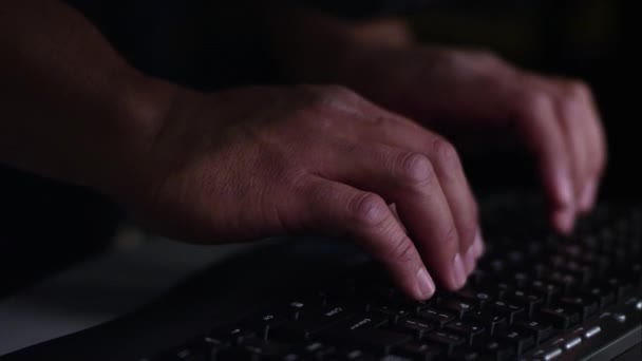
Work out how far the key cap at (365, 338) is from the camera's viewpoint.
About 19.0 in
